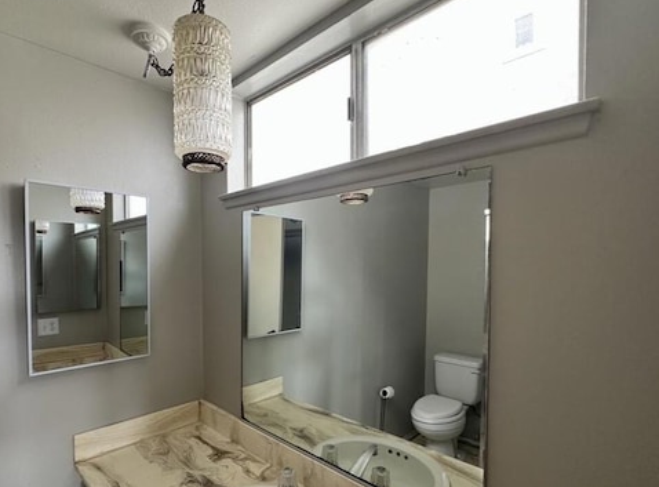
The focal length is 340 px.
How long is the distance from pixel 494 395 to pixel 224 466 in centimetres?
100

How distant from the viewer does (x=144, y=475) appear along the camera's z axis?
43.4 inches

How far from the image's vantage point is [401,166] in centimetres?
97

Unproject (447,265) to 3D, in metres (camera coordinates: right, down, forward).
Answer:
(0.29, 0.06, 0.92)

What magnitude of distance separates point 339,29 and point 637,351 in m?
1.14

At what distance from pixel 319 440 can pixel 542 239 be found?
0.90 meters

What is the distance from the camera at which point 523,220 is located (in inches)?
31.0

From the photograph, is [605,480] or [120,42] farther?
[120,42]

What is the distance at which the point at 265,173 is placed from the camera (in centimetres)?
155

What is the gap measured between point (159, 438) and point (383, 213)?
1343mm

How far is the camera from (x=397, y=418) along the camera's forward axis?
1.00 meters

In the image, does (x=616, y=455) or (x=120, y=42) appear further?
(x=120, y=42)

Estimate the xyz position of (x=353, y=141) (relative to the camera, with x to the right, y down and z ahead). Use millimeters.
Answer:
(70, -336, 1222)

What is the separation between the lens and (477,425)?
0.82 metres

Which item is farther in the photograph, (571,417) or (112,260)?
(112,260)

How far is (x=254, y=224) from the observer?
1411 millimetres

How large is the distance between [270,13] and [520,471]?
139cm

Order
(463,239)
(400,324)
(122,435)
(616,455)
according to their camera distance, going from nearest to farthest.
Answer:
(616,455)
(463,239)
(400,324)
(122,435)

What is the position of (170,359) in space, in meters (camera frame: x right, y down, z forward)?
(-0.73, 0.53, 1.46)

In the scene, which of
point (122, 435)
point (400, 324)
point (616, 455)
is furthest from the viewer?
point (122, 435)

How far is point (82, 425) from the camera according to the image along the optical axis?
3.86 feet

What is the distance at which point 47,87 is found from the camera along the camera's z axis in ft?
3.92

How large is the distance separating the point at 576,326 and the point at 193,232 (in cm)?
145
